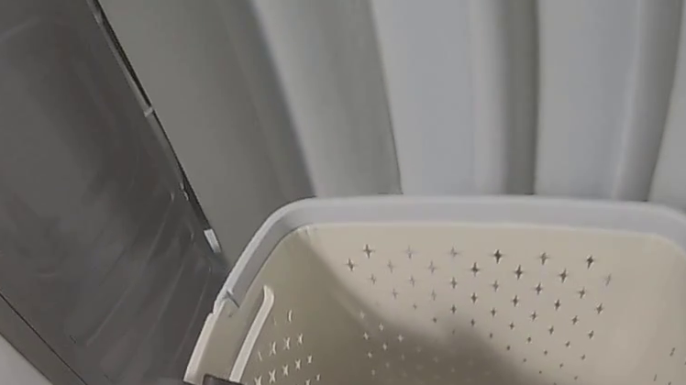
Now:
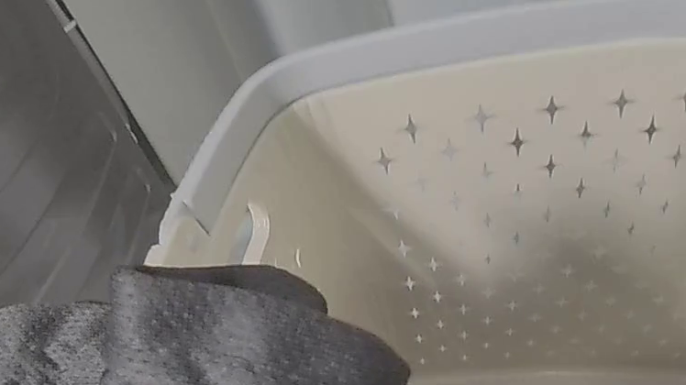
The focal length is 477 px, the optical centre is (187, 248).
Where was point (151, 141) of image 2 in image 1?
[197, 197]
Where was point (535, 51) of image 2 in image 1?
[444, 221]
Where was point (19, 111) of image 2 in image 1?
[111, 180]
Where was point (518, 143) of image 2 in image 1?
[432, 268]
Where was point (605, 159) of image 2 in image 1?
[490, 284]
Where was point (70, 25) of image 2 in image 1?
[148, 110]
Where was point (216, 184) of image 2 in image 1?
[246, 278]
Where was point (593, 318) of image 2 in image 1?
[492, 378]
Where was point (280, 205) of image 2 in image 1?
[282, 286]
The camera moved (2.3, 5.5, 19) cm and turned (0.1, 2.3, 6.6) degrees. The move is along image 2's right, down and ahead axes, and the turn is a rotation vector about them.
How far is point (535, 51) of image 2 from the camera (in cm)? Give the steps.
Same point in image 1: (444, 221)
Lens distortion: too large to triangulate
Estimated depth ≈ 20.2 cm
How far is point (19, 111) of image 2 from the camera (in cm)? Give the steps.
Same point in image 1: (111, 180)
Lens distortion: too large to triangulate
Estimated depth ≈ 42.5 cm
